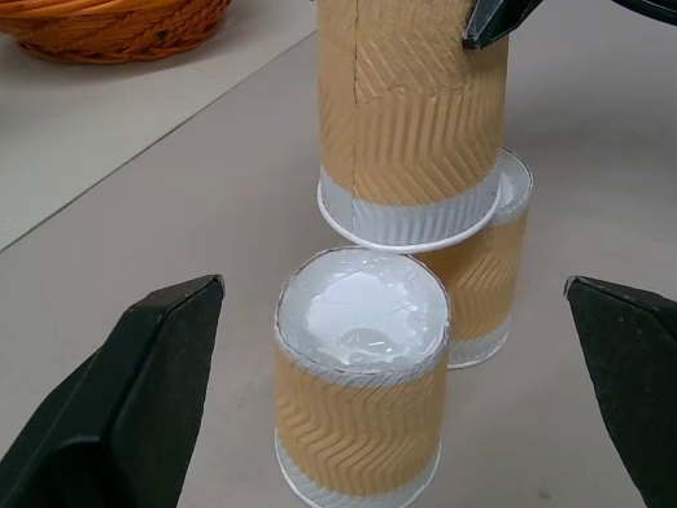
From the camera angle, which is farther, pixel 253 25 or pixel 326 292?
pixel 253 25

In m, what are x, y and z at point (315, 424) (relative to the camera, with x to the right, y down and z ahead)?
(-0.007, 0.055, 0.164)

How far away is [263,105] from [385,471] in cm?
30.0

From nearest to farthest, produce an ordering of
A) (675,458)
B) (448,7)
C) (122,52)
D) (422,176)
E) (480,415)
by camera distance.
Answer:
(675,458) → (448,7) → (422,176) → (480,415) → (122,52)

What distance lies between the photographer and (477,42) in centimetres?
12.7

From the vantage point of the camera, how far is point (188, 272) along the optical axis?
0.913 feet

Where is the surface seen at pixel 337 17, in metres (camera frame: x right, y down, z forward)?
(0.000, -0.064, 0.139)

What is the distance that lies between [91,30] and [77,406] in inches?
16.22

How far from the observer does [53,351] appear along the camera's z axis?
9.62 inches

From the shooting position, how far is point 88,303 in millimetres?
265

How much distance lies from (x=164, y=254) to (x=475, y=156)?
0.193 meters

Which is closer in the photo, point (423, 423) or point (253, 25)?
point (423, 423)

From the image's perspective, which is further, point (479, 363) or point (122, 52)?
point (122, 52)

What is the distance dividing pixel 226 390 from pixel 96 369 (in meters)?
0.168

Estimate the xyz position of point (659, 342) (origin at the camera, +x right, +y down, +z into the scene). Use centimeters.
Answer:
(4.7, 1.3, 7.4)

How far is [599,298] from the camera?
0.091 m

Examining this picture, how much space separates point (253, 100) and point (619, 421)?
368 millimetres

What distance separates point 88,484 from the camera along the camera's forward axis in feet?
0.200

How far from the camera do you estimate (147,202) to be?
12.57 inches

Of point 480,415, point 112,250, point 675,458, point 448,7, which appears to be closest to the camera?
point 675,458

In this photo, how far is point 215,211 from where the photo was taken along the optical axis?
1.025 feet

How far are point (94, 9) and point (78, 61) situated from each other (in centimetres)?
8.5

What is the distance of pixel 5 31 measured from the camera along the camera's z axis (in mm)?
406
